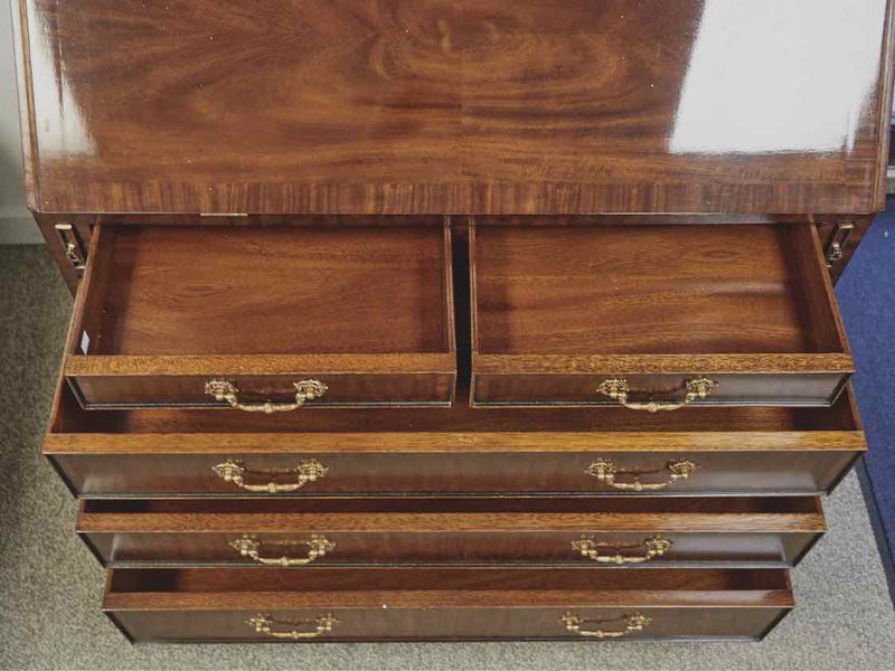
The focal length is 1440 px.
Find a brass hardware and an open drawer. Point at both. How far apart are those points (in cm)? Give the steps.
Brass hardware: pixel (265, 406), depth ≈ 138.0 cm
Open drawer: pixel (458, 453), depth ≈ 142.1 cm
Difference across the image ≈ 19.1 cm
Depth difference = 142.1 - 138.0 = 4.1 cm
Distance = √(difference across the image² + depth difference²) = √(19.1² + 4.1²) = 19.5 cm
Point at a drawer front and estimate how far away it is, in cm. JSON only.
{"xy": [454, 471], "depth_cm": 146.0}
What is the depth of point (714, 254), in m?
1.502
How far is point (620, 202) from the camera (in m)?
1.445
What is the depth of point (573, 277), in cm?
148.2
